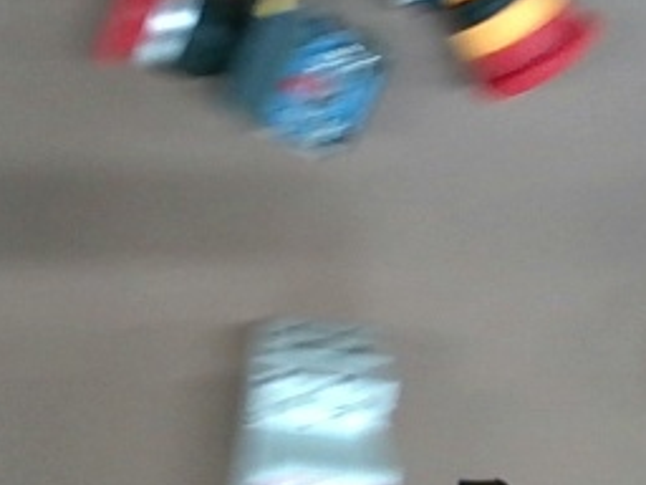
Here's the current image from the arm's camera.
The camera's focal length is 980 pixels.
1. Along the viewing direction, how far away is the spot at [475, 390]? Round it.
The depth is 0.36 meters.
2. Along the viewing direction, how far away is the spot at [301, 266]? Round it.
The depth is 0.33 meters.
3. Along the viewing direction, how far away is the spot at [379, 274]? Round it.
The depth is 0.34 meters.
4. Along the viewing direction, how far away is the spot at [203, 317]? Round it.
The depth is 0.34 meters.
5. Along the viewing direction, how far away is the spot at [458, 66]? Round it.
The depth is 0.31 meters.
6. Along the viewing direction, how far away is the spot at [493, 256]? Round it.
The depth is 0.34 meters.
